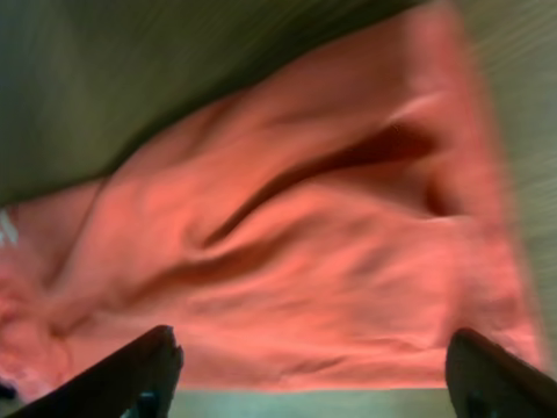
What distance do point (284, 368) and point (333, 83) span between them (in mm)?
200

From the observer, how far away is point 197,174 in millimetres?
191

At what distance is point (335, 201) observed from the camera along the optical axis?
0.161 metres

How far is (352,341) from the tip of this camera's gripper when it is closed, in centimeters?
11.8

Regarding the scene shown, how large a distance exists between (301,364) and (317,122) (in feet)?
0.559

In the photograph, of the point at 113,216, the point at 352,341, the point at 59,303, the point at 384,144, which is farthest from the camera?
the point at 59,303

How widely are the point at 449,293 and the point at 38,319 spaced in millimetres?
418

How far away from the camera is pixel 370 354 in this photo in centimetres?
21.4

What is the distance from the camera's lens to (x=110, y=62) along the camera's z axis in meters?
0.207

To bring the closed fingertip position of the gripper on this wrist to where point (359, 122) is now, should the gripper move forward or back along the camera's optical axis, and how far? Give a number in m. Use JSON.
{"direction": "forward", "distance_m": 0.045}

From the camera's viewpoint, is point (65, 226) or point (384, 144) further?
point (65, 226)

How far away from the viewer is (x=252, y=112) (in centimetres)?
15.6

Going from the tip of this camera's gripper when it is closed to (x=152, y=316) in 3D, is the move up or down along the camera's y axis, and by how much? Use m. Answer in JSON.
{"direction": "down", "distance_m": 0.043}

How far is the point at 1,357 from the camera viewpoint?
47.2cm

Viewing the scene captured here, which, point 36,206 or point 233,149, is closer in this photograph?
point 233,149

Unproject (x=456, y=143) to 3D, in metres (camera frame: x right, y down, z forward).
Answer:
(0.067, -0.025, 0.136)

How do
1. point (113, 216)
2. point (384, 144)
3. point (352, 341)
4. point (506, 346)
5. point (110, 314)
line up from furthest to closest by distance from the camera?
point (110, 314) > point (113, 216) > point (352, 341) > point (506, 346) > point (384, 144)

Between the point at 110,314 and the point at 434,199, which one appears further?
the point at 110,314

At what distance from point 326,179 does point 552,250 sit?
3.80 inches

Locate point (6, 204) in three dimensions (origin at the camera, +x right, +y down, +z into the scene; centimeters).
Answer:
(-23.6, -0.4, 34.8)

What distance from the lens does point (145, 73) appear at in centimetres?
19.9

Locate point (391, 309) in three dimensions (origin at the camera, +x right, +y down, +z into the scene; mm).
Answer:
(54, 48, 174)

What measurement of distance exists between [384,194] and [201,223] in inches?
4.41

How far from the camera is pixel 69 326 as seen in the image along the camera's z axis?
0.380 meters

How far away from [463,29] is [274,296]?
0.492ft

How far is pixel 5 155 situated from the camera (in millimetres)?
307

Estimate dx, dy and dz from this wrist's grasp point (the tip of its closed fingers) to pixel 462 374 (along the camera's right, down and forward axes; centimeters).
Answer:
(3.4, 0.4, -1.2)
